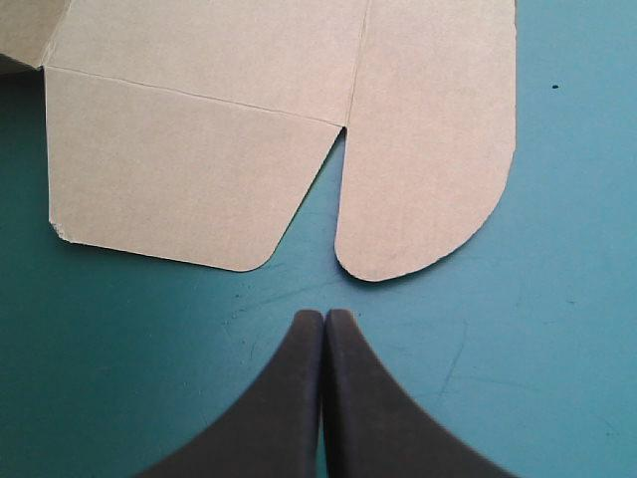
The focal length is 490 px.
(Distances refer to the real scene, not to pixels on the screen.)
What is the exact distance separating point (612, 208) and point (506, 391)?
123mm

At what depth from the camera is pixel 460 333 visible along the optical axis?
0.845 feet

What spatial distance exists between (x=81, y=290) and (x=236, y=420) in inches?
8.76

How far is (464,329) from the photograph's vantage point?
258mm

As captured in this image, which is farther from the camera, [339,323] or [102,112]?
[102,112]

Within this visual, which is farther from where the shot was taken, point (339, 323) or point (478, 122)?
point (478, 122)

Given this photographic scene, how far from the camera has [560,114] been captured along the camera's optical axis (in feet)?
1.000

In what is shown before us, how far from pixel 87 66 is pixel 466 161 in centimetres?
23.0

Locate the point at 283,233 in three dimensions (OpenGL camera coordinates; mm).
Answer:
(-19, -10, -272)

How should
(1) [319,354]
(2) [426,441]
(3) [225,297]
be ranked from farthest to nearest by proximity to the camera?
1. (3) [225,297]
2. (1) [319,354]
3. (2) [426,441]

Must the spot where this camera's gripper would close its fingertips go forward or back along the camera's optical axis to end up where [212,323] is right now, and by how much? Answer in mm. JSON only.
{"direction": "forward", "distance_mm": 136}

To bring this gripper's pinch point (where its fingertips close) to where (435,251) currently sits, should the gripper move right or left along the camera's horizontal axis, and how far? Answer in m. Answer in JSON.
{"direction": "right", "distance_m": 0.064}

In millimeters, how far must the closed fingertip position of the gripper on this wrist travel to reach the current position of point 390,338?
143

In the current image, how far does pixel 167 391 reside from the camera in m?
0.246

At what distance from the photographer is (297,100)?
294mm

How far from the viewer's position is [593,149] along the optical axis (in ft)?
0.970

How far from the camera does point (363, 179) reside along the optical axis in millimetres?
285

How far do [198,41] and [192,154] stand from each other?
7.5 centimetres

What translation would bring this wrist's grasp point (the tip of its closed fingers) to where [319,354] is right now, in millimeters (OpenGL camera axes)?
(-1, 5, 24)

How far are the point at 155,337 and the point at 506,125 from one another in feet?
0.769

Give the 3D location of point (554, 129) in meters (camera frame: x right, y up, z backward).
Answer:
(0.144, 0.052, -0.301)

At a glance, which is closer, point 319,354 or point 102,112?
point 319,354

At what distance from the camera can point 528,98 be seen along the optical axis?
1.015ft

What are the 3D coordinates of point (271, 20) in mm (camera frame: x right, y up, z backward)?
(-29, 123, -310)

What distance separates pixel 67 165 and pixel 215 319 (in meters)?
0.120

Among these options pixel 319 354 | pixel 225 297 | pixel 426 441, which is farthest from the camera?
pixel 225 297

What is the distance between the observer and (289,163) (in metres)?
0.281
